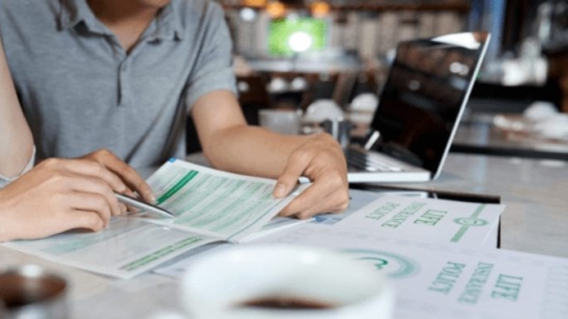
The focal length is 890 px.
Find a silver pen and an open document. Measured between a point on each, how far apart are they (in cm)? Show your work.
Silver pen: at (142, 205), depth ≈ 90.4 cm
Open document: at (177, 235), depth ≈ 86.2 cm
Difference in the image plane ≈ 4.7 cm
Depth difference = 90.4 − 86.2 = 4.2 cm
Straight-line distance = √(difference in the image plane² + depth difference²) = √(4.7² + 4.2²) = 6.3 cm
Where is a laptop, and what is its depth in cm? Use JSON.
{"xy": [419, 109], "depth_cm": 127.8}
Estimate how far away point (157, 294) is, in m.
0.739
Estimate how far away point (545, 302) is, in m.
0.728
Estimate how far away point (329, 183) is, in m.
0.934
